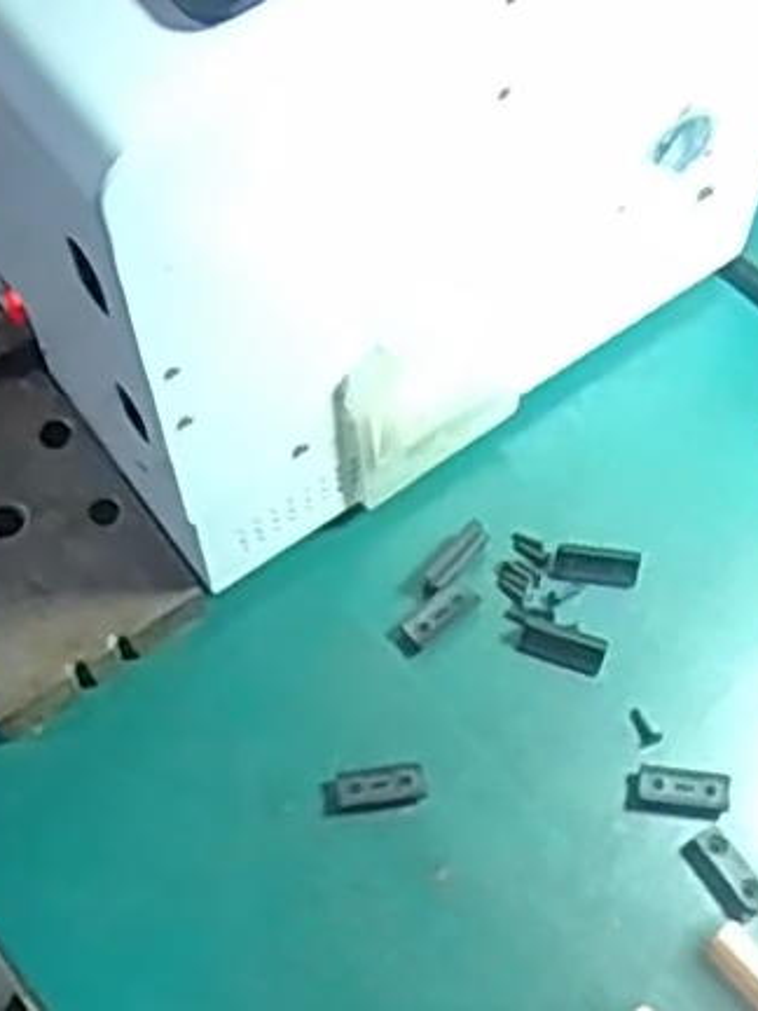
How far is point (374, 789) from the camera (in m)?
0.581
